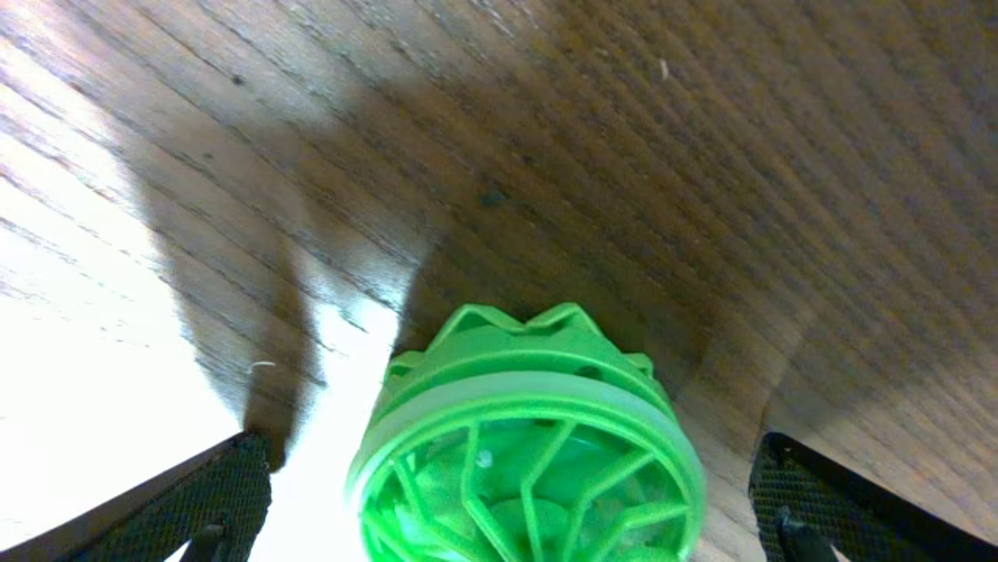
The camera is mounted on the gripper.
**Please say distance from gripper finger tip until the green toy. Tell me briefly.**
Around 1.3 inches, I'd say.

